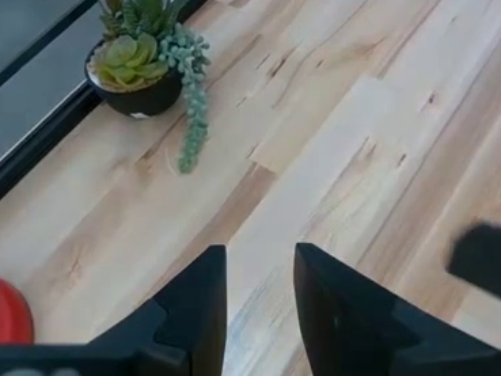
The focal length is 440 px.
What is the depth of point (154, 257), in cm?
38.7
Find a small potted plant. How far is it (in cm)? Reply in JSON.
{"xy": [147, 63], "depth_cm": 41.5}
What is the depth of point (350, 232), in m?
0.366
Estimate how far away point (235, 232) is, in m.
0.385
